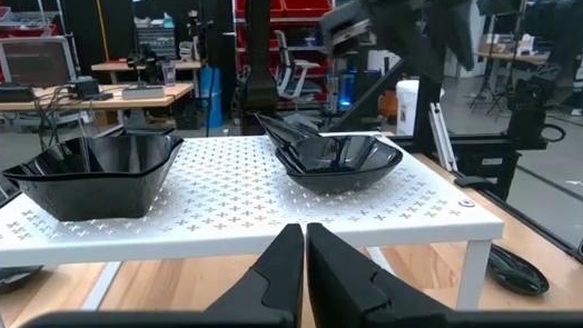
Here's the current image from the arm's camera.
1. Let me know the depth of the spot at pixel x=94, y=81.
7 feet
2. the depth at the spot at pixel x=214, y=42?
16 feet
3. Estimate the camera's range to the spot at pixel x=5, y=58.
8 feet
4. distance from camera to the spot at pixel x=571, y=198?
8 feet
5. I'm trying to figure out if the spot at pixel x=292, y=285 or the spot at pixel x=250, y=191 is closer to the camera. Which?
the spot at pixel x=292, y=285
